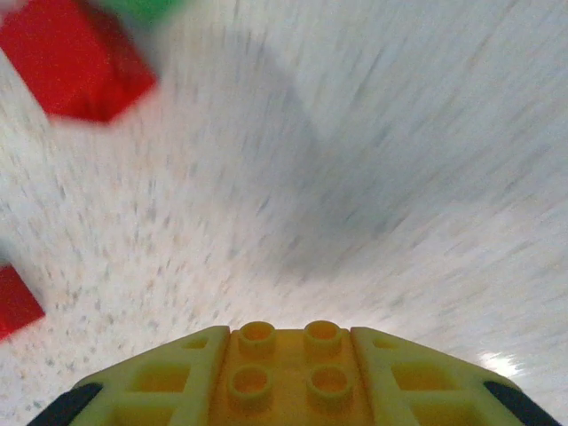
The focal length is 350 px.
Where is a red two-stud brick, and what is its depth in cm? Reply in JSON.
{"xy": [69, 49], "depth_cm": 11.3}
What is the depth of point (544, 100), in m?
0.12
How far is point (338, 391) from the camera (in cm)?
6.5
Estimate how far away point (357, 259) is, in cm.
14.1
